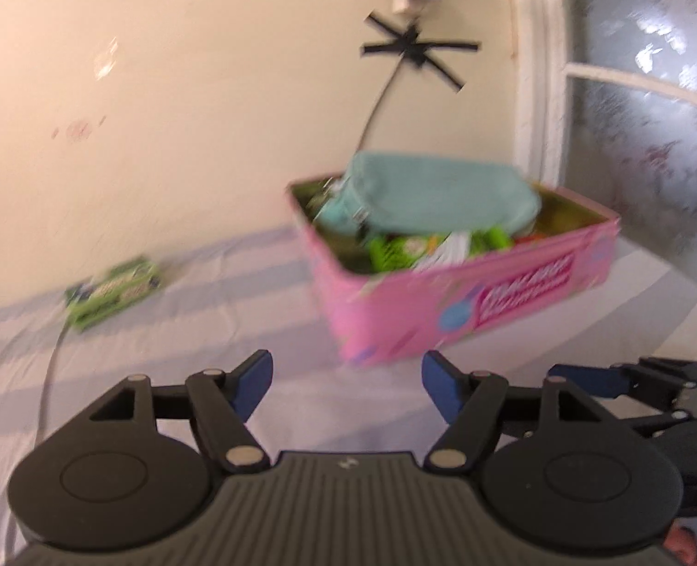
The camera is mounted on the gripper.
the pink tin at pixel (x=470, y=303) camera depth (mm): 241
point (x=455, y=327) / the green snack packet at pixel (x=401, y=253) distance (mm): 85
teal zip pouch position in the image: (x=437, y=197)
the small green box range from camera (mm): 326
